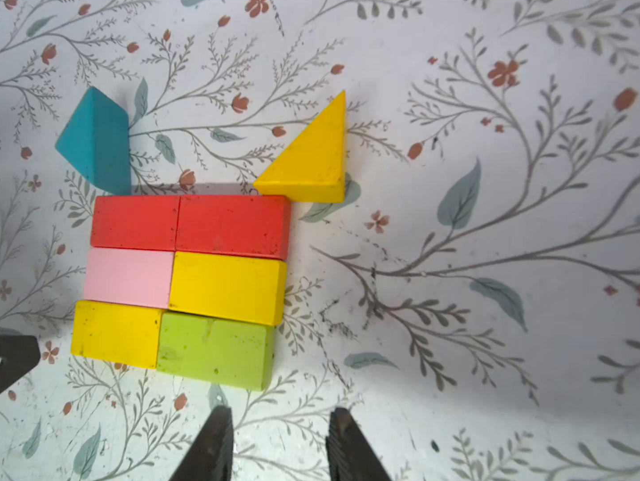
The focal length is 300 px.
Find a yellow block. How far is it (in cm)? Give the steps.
Location: (184, 290)
Edge pixels: (172, 281), (284, 294)
Apparent size = sqrt((284 - 172)^2 + (294 - 281)^2) = 113 px
Physical size ≈ 6.2 cm
Distance = focal length * physical size / apparent size = 300 * 6.2 / 113 = 16.5 cm
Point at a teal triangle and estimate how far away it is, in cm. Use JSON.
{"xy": [96, 142], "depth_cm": 17.3}
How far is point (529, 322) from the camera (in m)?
0.129
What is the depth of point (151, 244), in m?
0.170
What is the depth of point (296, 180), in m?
0.134
